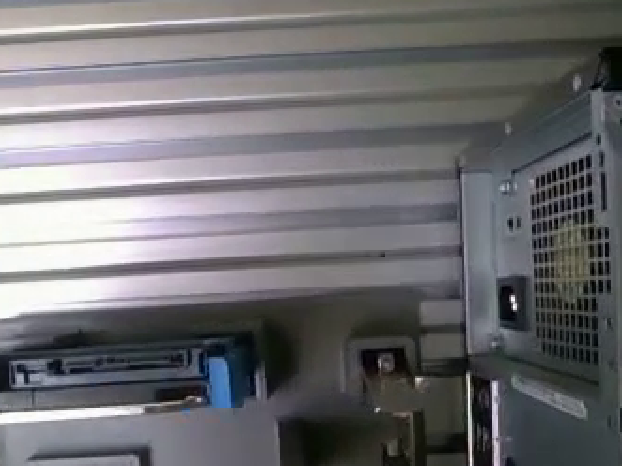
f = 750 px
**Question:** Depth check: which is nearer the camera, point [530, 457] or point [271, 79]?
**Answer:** point [530, 457]

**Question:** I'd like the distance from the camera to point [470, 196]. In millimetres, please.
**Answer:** 376

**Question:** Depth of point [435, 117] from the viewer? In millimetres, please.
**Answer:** 388

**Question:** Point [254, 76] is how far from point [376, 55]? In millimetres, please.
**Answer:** 62

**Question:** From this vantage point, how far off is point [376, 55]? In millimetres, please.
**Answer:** 389

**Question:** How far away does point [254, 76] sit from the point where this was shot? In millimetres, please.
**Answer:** 385

